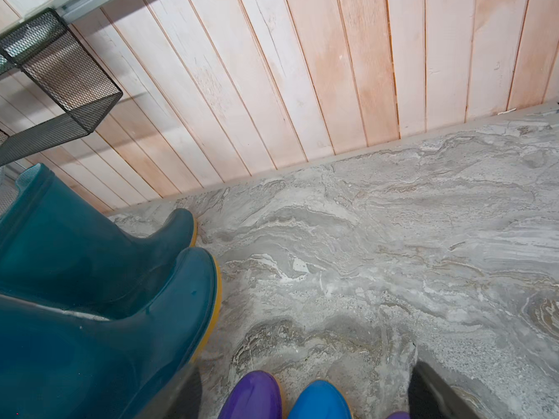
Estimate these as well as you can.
Distance of pixel (209, 137) from the lens?
around 62.6 centimetres
distance from camera to pixel (132, 73)?
around 55.3 centimetres
What's the depth to pixel (279, 221)?
around 53.9 centimetres
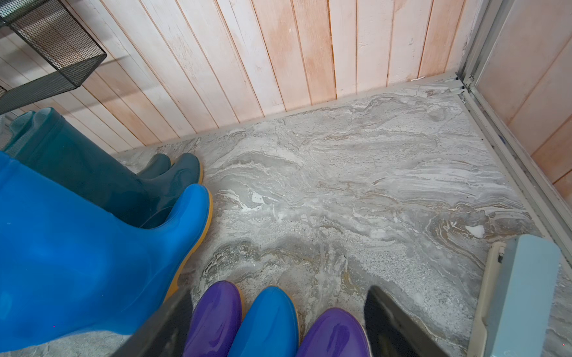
Distance of pixel (269, 171) from the lens?
around 48.4 centimetres
distance from camera to pixel (55, 318)?
around 22.3 centimetres
What's the depth to pixel (375, 301)?
around 8.8 centimetres
